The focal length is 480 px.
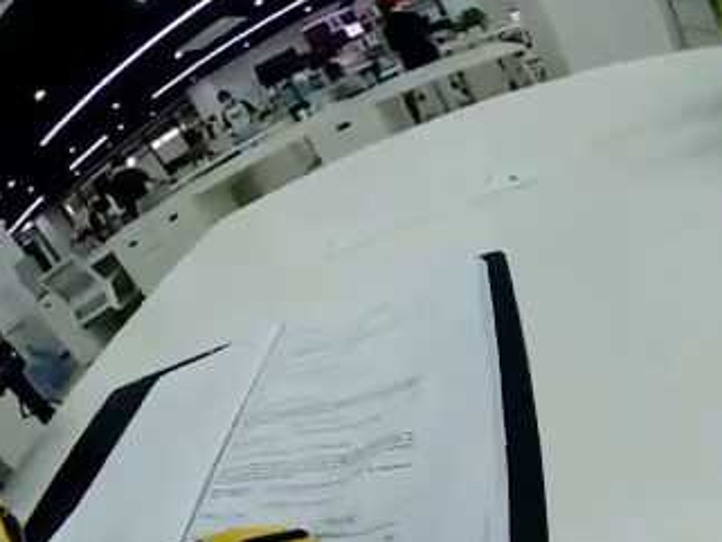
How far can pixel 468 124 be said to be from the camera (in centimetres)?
85.6

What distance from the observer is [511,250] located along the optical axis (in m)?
0.371

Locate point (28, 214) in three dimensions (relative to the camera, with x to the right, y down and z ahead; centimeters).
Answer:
(-418.3, -98.1, 504.7)

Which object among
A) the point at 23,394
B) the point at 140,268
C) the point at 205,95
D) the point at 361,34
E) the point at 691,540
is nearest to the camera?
the point at 691,540

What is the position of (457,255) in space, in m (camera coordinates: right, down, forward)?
(0.083, -0.016, 0.407)

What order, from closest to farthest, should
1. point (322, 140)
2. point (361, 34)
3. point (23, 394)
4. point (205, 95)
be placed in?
1. point (23, 394)
2. point (322, 140)
3. point (361, 34)
4. point (205, 95)

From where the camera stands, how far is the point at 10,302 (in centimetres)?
371.5

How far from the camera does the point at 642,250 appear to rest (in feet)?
0.959

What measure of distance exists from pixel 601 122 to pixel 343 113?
1932 millimetres

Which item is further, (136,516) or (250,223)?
(250,223)

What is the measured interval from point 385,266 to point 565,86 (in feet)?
2.218

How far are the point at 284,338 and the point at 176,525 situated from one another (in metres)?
0.187

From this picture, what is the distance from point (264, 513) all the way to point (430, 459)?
3.71 inches

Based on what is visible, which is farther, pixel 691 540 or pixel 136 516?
pixel 136 516

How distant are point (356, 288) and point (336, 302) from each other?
0.036m

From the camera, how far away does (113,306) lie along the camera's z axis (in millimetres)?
2938

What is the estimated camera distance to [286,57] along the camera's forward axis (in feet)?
17.943

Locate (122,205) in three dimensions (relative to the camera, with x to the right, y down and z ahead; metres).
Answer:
(-2.534, -0.823, 4.711)

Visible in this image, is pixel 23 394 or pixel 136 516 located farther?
pixel 23 394

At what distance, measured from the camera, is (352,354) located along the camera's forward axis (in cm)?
32.5

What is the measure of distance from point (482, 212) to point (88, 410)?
1.752ft

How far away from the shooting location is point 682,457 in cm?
15.6

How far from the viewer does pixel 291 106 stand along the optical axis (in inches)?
221.90
